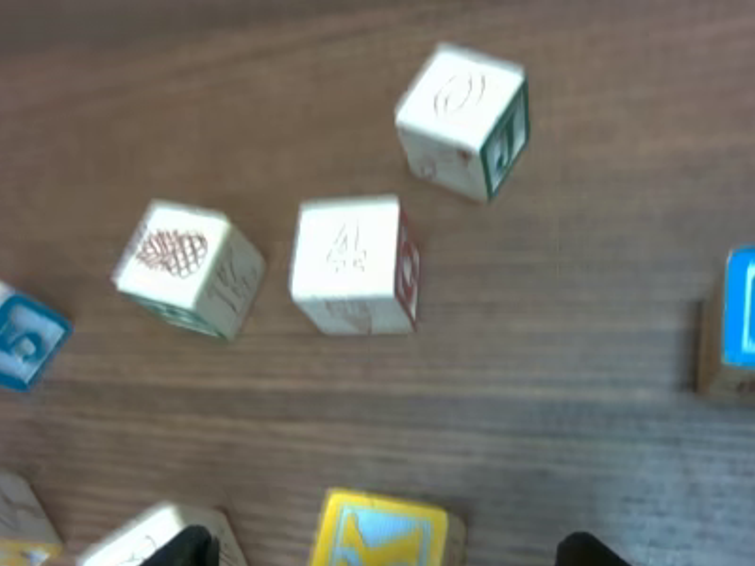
### If the whitish cube at 191,266 slid steadily leftward across the picture while the white cube at 465,104 stayed put, would their side-to-side gap shrink at first?
no

### As a diptych made by cutting this image in two, which panel shows the whitish cube at 191,266, right or left?
left

### Measuring in pixels up from the bottom edge of the photo, is the white cube at 465,104 at a greater height than the whitish cube at 191,266?
yes

